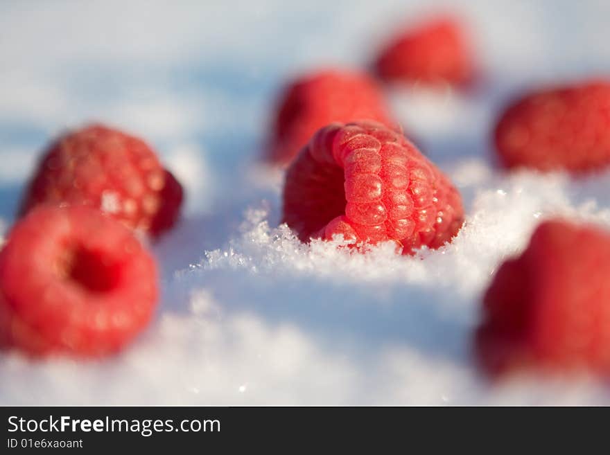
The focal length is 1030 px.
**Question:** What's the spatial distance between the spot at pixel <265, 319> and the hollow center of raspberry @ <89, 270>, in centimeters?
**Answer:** 2.0 centimetres

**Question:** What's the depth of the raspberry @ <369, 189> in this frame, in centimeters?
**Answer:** 12.3 centimetres

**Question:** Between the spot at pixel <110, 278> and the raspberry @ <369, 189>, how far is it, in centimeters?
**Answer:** 3.3 centimetres

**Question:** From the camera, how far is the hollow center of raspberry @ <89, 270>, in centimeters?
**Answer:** 11.1 centimetres

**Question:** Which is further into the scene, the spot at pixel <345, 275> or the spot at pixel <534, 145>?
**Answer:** the spot at pixel <534, 145>

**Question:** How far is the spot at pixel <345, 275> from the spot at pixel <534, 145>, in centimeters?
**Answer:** 5.1 centimetres

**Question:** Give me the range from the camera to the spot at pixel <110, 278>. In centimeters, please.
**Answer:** 11.0 centimetres

